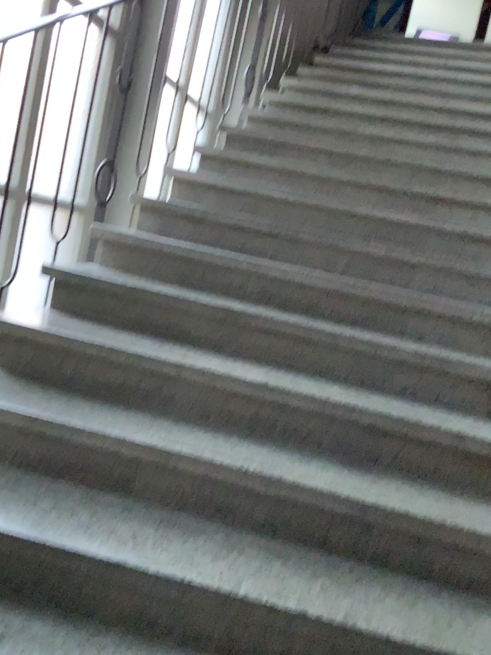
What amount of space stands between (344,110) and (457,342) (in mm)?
2321

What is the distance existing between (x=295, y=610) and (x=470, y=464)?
30.7 inches

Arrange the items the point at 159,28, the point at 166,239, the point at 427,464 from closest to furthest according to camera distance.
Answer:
the point at 427,464
the point at 166,239
the point at 159,28

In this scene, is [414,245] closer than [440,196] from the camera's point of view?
Yes

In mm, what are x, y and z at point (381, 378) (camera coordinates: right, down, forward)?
(441, 165, 2278)

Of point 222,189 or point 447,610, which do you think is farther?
point 222,189

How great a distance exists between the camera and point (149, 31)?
305 cm

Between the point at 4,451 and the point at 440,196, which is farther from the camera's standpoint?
the point at 440,196

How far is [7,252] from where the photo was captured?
2.36 m

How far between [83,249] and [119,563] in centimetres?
154

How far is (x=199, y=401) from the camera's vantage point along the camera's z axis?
207 centimetres

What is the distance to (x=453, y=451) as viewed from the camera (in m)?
1.98

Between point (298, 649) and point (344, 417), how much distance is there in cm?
72

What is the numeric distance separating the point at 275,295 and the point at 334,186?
1.06 m

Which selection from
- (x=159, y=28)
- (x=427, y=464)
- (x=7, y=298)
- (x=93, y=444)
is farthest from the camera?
(x=159, y=28)

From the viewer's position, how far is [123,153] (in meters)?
3.06

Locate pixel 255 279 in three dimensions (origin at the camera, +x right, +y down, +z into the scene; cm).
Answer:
(4, -18, 268)

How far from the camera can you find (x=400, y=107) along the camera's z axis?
4.36 metres

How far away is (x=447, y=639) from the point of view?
1.45 meters

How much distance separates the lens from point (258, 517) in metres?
1.76

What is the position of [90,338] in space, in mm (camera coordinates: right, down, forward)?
(-476, 34, 2157)

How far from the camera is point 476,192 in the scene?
3.40 m

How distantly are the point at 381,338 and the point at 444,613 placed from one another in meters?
1.01
